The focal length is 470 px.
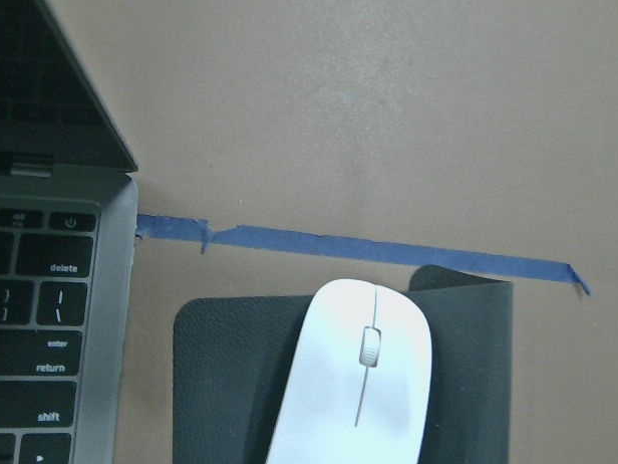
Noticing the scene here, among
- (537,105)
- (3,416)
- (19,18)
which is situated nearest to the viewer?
(19,18)

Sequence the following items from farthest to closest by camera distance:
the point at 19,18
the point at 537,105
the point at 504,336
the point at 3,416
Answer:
1. the point at 537,105
2. the point at 504,336
3. the point at 3,416
4. the point at 19,18

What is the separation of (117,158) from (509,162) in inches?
7.30

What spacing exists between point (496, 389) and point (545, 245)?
0.077 metres

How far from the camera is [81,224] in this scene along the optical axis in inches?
7.32

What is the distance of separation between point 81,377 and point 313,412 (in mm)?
89

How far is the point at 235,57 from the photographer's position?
0.218 meters

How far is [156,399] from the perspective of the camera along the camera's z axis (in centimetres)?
18.6

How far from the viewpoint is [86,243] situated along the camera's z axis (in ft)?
0.607

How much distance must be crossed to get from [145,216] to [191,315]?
0.046 m

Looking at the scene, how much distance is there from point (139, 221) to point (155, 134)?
0.129 ft

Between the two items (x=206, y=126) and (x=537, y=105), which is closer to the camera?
(x=206, y=126)

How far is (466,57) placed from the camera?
245mm

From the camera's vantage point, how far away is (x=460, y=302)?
209 mm

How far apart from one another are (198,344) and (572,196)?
0.659 feet

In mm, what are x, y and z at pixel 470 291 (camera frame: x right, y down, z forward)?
(72, 27, 209)

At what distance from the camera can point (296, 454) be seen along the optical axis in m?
0.177

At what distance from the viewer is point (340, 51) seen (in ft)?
0.755

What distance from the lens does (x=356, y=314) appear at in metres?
0.189

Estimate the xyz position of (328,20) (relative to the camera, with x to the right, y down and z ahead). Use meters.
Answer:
(0.010, -0.105, 0.232)

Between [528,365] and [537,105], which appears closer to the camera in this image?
[528,365]

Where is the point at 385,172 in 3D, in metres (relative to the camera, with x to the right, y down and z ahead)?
(0.037, -0.029, 0.224)

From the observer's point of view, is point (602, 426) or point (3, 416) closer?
point (3, 416)
